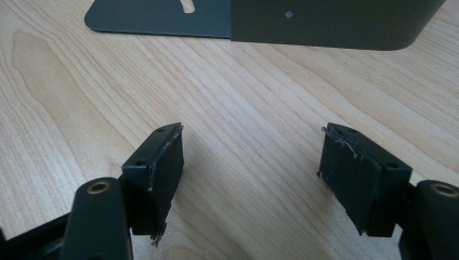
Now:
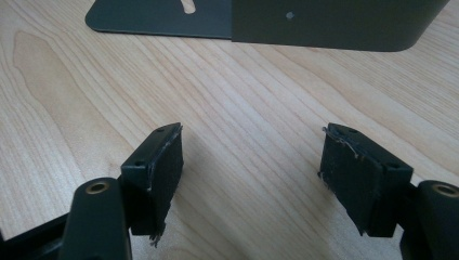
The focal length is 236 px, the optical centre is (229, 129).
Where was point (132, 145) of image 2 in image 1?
[133, 145]
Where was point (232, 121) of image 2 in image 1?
[232, 120]
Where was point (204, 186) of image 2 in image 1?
[205, 185]
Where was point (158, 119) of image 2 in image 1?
[158, 119]
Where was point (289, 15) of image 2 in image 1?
[288, 14]
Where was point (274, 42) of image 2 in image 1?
[273, 41]
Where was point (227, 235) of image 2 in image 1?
[229, 233]
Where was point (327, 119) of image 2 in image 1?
[327, 118]
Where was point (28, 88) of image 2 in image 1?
[28, 88]
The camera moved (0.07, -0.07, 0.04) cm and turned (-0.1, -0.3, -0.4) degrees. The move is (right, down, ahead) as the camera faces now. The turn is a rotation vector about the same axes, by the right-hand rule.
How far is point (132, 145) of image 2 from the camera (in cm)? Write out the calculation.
In image 1: (133, 145)
Lens distortion: small
With the camera's turn undone = (133, 145) rotated by (0.1, 0.3, 0.4) degrees = (134, 144)
Shift in x = 134 − 132 = 2 px, too small to triangulate
Depth ≈ 11.4 cm
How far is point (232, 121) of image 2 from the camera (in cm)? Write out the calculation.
In image 1: (232, 120)
Lens distortion: small
With the camera's turn undone = (232, 120) rotated by (0.1, 0.3, 0.4) degrees = (233, 120)
Shift in x = 233 − 232 = 1 px, too small to triangulate
Depth ≈ 11.9 cm
